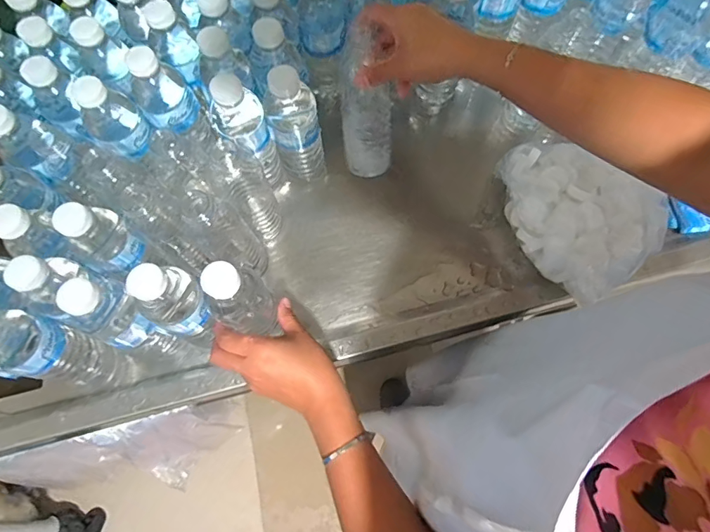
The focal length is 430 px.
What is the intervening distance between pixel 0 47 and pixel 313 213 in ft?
1.274

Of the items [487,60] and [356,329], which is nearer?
[487,60]

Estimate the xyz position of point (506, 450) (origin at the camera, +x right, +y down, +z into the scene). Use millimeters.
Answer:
(89, 108, 251)

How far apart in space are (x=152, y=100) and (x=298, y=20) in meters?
0.195

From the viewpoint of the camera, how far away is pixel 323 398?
16.14 inches

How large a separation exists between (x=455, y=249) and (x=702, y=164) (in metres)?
0.268

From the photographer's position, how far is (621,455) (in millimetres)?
207

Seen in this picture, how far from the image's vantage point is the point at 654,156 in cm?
36.2

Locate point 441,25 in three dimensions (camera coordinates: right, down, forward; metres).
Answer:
(0.083, -0.231, 0.412)

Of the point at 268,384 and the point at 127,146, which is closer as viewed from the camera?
the point at 268,384

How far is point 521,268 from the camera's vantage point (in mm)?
536

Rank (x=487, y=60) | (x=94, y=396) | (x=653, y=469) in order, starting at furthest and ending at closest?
(x=94, y=396) → (x=487, y=60) → (x=653, y=469)

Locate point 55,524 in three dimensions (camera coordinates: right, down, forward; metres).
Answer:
(-0.800, 0.692, 1.148)

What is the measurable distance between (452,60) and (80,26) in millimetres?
392

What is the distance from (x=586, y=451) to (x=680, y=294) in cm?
13.6

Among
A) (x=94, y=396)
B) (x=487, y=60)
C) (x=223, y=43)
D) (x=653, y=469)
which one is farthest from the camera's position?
(x=94, y=396)

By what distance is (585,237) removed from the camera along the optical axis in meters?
0.484

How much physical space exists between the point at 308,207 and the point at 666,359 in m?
0.437

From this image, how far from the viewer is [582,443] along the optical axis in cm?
20.8

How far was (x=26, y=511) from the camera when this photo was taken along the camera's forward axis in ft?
3.590

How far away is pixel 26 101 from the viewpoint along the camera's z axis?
1.526ft

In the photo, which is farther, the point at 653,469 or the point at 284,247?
the point at 284,247

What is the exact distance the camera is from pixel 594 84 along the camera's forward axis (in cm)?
36.5
